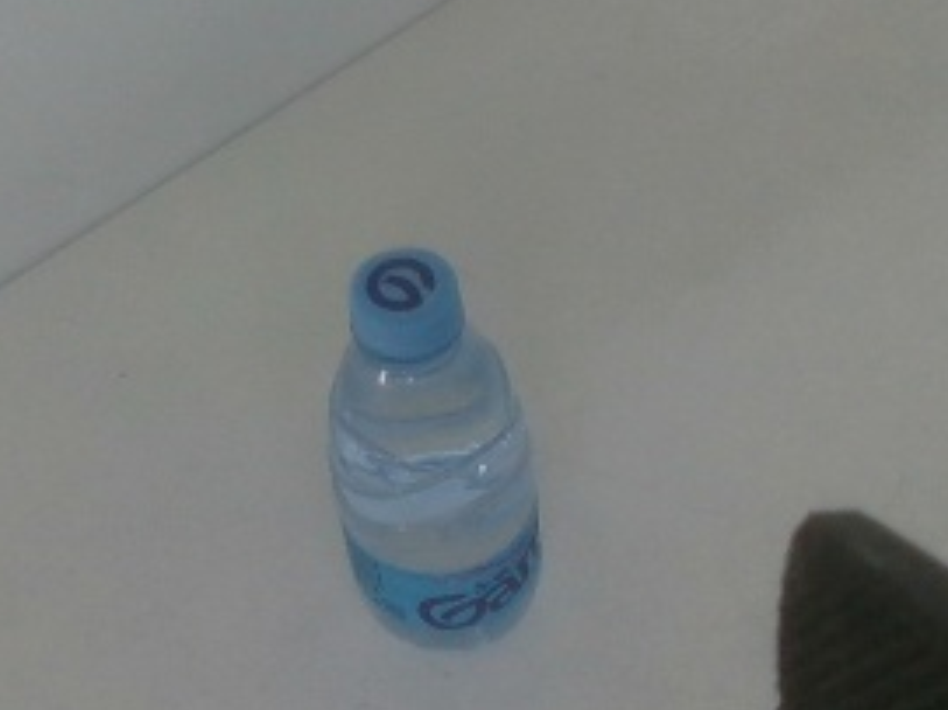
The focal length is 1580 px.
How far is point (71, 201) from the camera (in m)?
0.709
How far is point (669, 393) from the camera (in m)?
0.610
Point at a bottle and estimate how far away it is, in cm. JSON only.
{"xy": [425, 410], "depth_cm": 45.9}
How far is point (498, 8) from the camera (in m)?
0.782
